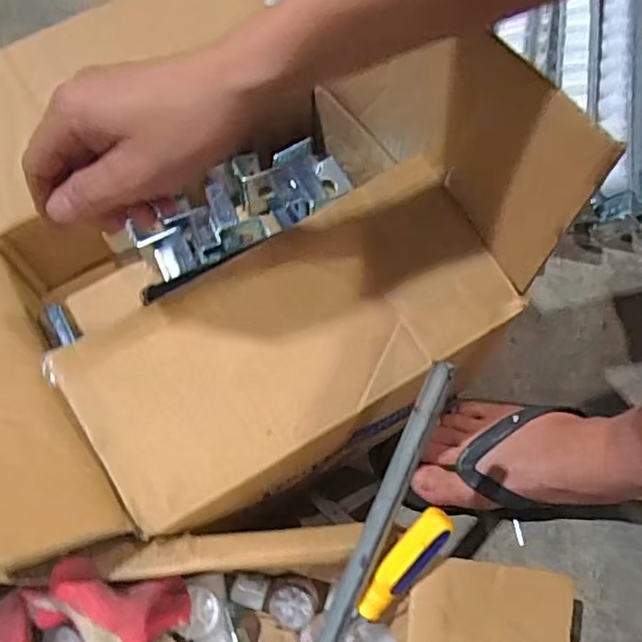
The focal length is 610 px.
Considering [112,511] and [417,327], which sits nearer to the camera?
[112,511]

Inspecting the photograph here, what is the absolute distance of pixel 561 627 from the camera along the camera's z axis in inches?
16.45

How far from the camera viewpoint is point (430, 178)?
456 mm

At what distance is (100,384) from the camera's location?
0.39 meters

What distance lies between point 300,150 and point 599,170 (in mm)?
311

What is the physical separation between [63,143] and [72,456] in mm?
190

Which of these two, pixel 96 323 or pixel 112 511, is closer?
pixel 112 511

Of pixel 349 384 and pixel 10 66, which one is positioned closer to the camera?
pixel 349 384

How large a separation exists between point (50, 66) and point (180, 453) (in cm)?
36.1

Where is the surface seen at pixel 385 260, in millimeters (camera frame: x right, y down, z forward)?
(46, -41, 445)

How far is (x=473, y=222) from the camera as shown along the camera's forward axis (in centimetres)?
44.6

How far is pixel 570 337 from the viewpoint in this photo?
2.066 feet

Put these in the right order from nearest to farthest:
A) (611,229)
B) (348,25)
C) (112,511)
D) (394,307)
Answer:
(348,25) → (112,511) → (394,307) → (611,229)

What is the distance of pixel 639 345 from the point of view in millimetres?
629

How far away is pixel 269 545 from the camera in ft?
1.25

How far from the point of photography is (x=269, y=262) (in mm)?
438

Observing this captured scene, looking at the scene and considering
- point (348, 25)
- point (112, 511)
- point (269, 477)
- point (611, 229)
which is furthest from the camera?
point (611, 229)

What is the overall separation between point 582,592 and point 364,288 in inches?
12.48

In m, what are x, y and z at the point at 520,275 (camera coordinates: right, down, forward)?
(0.138, -0.029, 0.434)

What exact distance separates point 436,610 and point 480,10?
1.122ft

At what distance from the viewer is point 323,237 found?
44.3cm

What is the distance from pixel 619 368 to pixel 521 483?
20.2 centimetres

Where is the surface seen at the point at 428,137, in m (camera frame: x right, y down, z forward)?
(0.076, -0.128, 0.457)
